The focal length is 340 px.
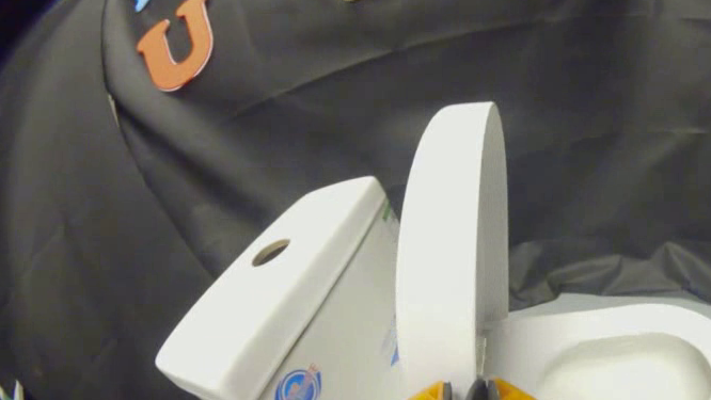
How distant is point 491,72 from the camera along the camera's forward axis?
776mm

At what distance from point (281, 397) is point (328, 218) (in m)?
0.229

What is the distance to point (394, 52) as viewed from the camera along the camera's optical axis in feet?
2.649

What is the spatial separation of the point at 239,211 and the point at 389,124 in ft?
1.984

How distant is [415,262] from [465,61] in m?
0.809

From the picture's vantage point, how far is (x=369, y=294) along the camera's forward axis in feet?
1.288

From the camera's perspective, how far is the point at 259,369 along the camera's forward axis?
0.765 ft

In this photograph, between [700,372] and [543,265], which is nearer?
[700,372]

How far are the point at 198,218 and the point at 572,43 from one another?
4.257 feet

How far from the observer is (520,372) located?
37.4cm

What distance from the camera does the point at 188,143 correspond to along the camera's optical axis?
1057 millimetres

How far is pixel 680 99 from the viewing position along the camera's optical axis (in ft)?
1.890

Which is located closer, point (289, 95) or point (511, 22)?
point (511, 22)

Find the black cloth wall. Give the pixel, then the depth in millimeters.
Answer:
[630,127], 722 millimeters

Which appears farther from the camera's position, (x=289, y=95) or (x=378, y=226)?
(x=289, y=95)

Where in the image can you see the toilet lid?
(452,244)

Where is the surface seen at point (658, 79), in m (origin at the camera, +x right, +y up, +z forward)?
(0.747, 0.431, 0.601)

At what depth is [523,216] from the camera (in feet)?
3.171

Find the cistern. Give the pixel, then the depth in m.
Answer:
[278, 298], 0.281 m

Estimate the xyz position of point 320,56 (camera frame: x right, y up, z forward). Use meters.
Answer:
(-0.124, 0.441, 0.850)
